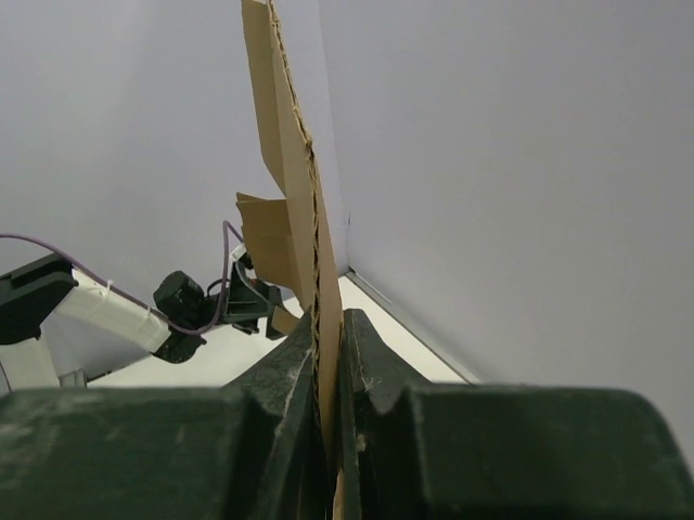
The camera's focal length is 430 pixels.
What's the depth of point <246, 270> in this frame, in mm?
710 mm
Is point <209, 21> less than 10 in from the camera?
no
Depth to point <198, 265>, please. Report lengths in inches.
40.9 in
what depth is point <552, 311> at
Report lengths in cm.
67.5 cm
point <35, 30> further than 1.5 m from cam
no
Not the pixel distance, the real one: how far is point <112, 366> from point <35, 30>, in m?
0.736 m
